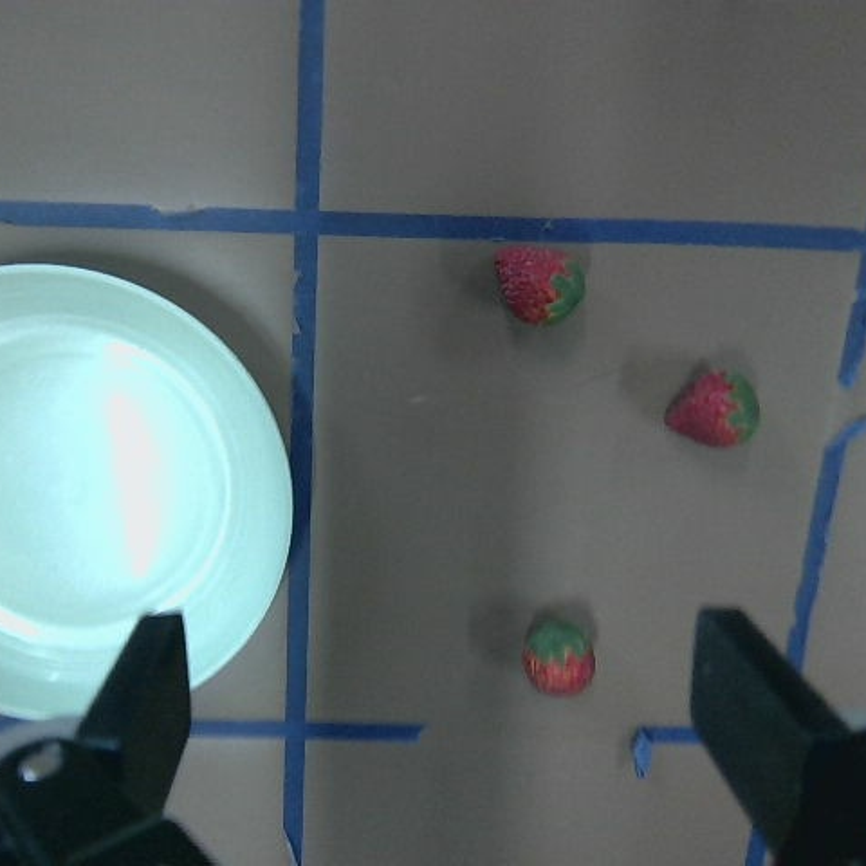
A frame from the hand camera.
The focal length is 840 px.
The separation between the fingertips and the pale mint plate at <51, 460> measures 25.8 cm.
